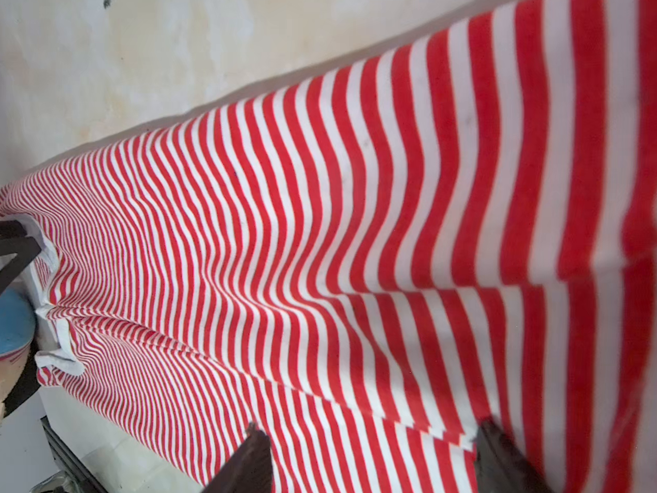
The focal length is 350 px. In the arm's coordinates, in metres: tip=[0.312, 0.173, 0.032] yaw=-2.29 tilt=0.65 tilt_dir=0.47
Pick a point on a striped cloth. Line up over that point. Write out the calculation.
Striped cloth: at (549, 222)
Spot straight below the gripper: (405, 419)
Error right in the image ≈ 0.034 m
Error up in the image ≈ 0.060 m
Image right, in the arm's axes = (cos(yaw), sin(yaw)) = (cos(-2.29), sin(-2.29)) = (-0.659, -0.752)
Image up, in the arm's axes = (-sin(yaw), cos(yaw)) = (0.752, -0.659)
Move = error right × image right + error up × image up = 0.034 × (-0.659, -0.752) + 0.060 × (0.752, -0.659) = (0.023, -0.065) m
Target = tip + move = (0.312, 0.173) + (0.023, -0.065) = (0.335, 0.108) m
Length of the move = √(0.023² + (-0.065)²) = 0.069 m
Lined up to begin with (within 0.02 m)? 0.069 ≥ 0.02, so no
